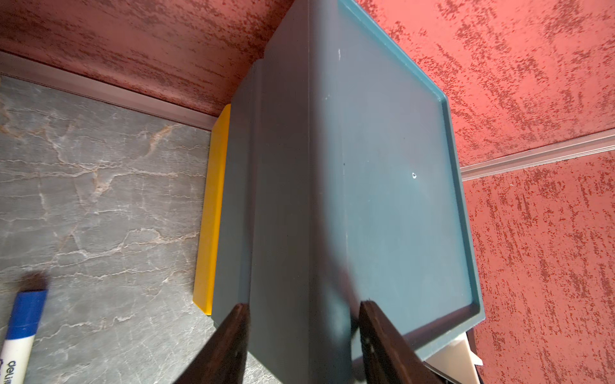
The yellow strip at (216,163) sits 7.6 in from the gripper's fingertips.
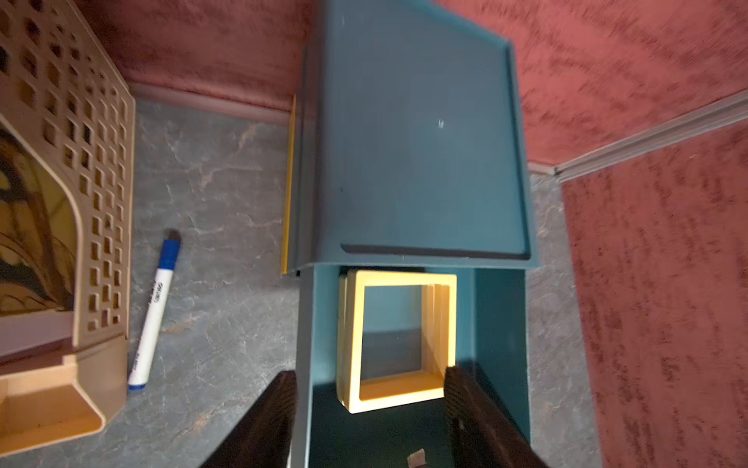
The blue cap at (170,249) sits 11.8 in from the gripper's fingertips.
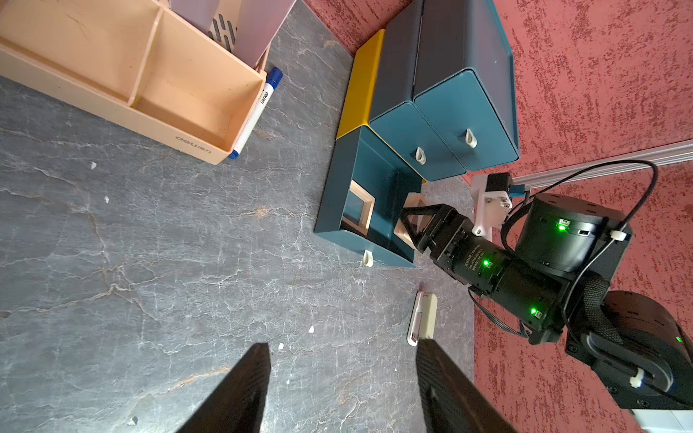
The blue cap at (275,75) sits 13.7 in from the gripper's fingertips.
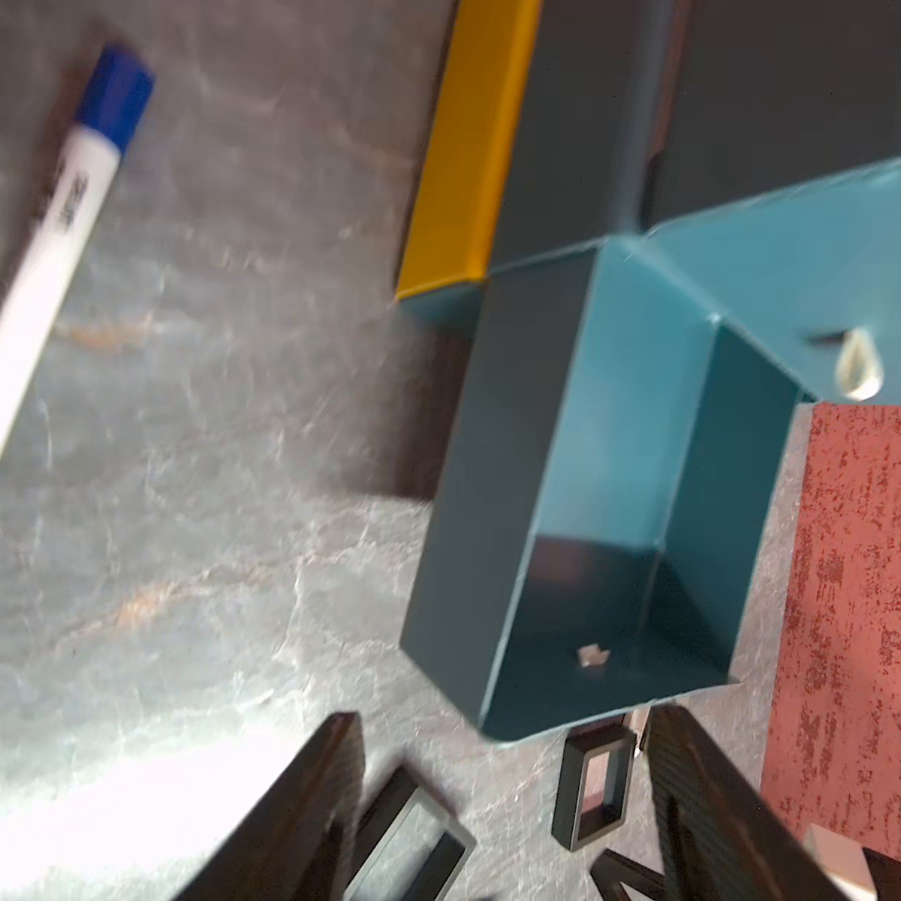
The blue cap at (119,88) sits 9.1 in from the gripper's fingertips.
